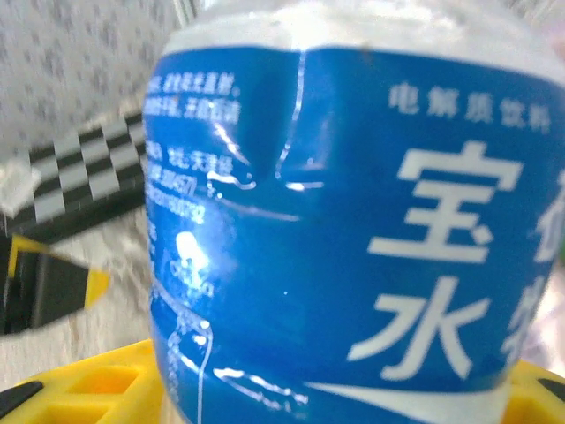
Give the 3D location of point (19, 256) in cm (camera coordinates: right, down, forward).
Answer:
(-18.7, 3.1, 24.1)

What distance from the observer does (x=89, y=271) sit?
280 mm

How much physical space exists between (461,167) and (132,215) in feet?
1.756

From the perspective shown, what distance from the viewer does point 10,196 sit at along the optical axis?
0.281m

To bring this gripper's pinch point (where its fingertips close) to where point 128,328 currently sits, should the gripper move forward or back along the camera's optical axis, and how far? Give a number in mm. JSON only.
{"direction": "forward", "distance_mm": 328}

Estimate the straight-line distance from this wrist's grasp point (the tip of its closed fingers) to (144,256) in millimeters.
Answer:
433

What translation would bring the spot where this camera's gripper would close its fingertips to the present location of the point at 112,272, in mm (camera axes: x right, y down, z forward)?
(-234, 46, 374)

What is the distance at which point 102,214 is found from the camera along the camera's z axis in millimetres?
501

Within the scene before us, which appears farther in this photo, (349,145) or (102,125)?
(102,125)

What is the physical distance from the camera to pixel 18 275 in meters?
0.240

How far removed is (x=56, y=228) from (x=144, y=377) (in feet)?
1.662

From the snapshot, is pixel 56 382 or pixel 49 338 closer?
pixel 56 382

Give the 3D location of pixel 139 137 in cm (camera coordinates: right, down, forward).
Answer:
(-23.6, -12.2, 56.0)

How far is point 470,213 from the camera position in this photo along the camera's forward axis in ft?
0.168

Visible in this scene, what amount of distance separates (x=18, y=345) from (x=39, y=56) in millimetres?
474

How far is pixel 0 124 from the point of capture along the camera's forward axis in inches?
23.39

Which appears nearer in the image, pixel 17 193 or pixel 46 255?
pixel 46 255

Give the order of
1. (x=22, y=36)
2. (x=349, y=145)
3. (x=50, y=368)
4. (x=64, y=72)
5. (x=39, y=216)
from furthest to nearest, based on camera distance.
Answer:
(x=64, y=72) > (x=22, y=36) > (x=39, y=216) > (x=50, y=368) > (x=349, y=145)

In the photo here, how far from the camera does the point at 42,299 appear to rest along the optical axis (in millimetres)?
250

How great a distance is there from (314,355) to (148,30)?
816 mm

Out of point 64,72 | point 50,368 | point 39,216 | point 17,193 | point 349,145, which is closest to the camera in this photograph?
point 349,145

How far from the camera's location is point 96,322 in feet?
1.405

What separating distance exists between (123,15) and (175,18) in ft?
0.385

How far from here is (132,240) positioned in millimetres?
496

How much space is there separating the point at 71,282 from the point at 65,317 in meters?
0.027

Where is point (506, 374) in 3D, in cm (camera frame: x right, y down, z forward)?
(4.0, 2.9, 6.2)

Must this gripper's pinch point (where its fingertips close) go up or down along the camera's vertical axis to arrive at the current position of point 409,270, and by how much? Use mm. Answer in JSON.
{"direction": "up", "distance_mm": 26}
